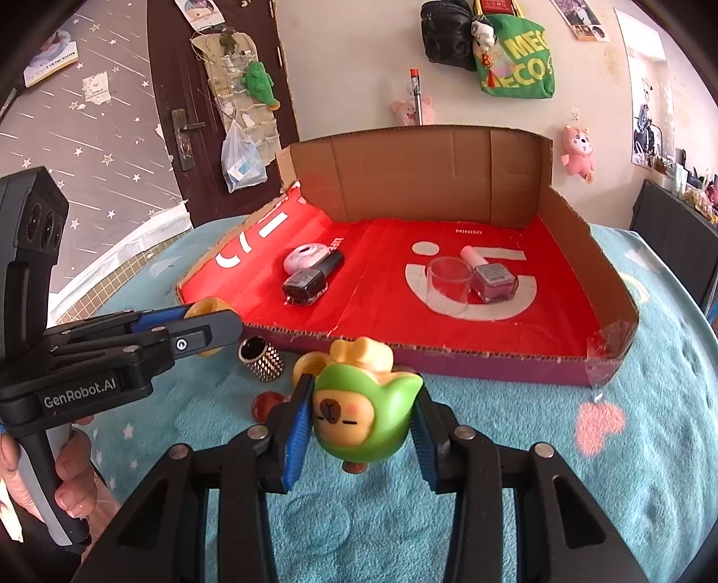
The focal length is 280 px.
the green capybara toy near column 361, row 414 z-depth (cm): 8.5
the spot at column 331, row 115 depth (from camera) (cm): 115.9
the spot at column 422, row 479 camera depth (cm): 13.0
the green capybara toy near column 361, row 414 distance from the spot at column 538, row 379 (cm): 13.7
